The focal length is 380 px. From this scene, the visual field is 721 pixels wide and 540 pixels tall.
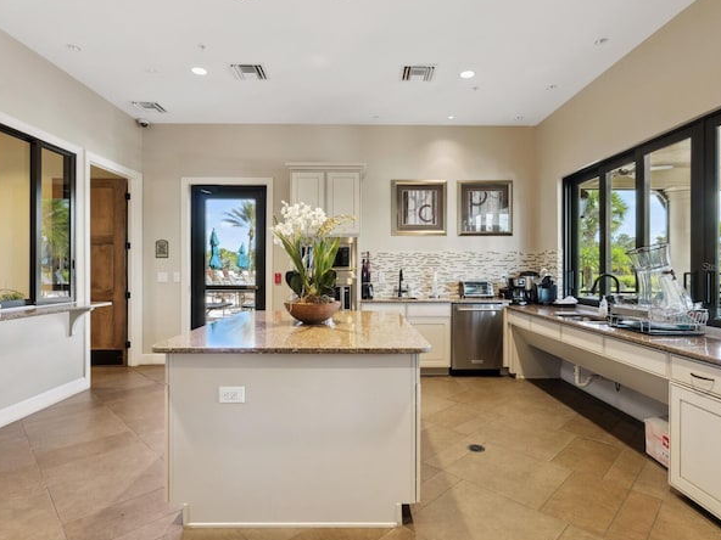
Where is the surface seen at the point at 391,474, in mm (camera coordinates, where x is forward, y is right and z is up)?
(1869, 151, -999)

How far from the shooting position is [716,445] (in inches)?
74.0

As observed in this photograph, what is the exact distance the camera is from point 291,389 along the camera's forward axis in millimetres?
1855

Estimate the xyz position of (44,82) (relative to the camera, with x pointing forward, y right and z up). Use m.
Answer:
(3.47, -2.89, 1.72)

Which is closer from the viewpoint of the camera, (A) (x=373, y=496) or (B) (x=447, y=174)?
(A) (x=373, y=496)

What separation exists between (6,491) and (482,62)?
15.3 ft

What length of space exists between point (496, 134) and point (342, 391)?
4398 mm

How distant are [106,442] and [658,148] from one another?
487 centimetres

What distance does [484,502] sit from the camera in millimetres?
2103

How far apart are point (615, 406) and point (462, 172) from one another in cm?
313

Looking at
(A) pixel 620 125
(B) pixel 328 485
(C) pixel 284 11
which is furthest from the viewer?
(A) pixel 620 125

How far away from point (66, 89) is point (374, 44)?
306cm

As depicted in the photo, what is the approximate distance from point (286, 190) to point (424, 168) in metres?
1.83

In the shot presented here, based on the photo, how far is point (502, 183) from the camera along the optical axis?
199 inches

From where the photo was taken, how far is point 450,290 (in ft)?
16.5

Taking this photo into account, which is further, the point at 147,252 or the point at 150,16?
the point at 147,252

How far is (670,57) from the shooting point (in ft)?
9.28

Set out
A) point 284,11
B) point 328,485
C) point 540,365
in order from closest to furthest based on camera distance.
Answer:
point 328,485 → point 284,11 → point 540,365

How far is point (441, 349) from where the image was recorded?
179 inches

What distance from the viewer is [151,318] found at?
4978 mm

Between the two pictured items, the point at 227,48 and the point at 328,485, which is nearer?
the point at 328,485

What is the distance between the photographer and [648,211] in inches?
129

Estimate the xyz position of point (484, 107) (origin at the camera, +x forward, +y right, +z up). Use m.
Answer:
(4.45, 1.44, 1.90)
